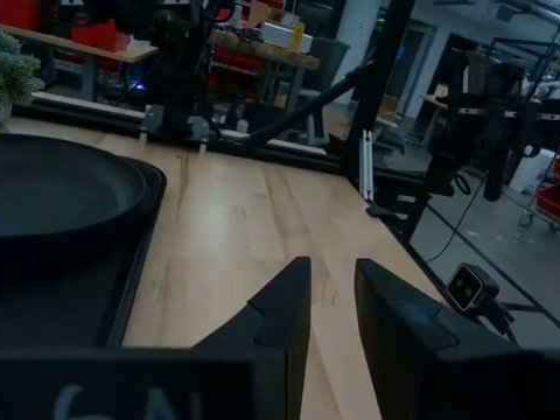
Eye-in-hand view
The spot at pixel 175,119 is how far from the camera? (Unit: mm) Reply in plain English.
The spot at pixel 175,119 is at a depth of 723 mm.
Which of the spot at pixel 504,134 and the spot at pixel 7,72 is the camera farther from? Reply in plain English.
In this photo, of the spot at pixel 504,134 and the spot at pixel 7,72, the more distant one is the spot at pixel 504,134.
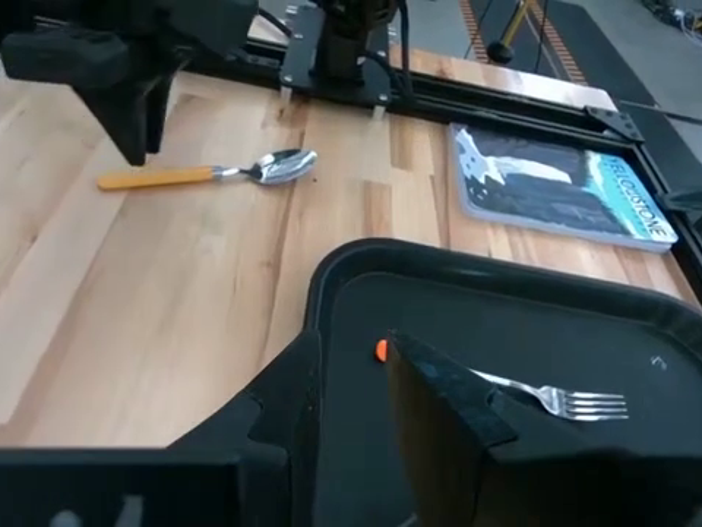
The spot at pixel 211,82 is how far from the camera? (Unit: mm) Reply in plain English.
The spot at pixel 211,82 is at a depth of 512 mm.
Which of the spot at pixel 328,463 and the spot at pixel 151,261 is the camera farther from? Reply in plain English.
In this photo, of the spot at pixel 328,463 and the spot at pixel 151,261, the more distant one is the spot at pixel 151,261.
